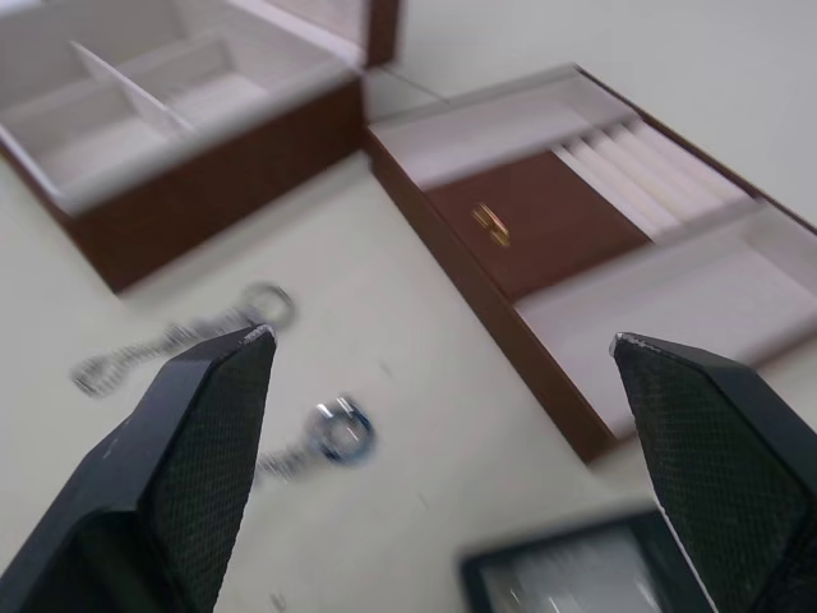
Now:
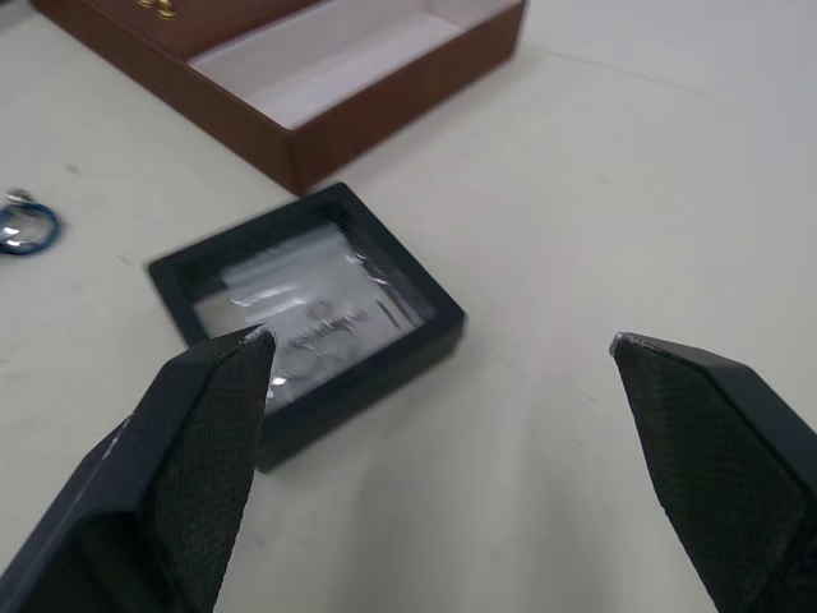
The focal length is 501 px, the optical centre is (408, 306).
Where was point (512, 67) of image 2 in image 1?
out of view
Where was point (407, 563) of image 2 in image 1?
out of view
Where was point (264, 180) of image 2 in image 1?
[555, 439]
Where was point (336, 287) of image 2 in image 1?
out of view
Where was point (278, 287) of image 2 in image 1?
out of view
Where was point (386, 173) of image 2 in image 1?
hidden
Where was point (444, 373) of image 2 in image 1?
out of view
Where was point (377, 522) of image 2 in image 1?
out of view
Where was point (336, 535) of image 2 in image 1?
out of view
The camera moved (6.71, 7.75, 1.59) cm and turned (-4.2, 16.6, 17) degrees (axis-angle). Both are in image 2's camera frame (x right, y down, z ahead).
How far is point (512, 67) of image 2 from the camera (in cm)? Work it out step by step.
Same point in image 1: out of view, so can't triangulate
Depth ≈ 25.6 cm
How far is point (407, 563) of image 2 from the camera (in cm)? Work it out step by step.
Same point in image 1: out of view, so can't triangulate
Depth ≈ 11.9 cm
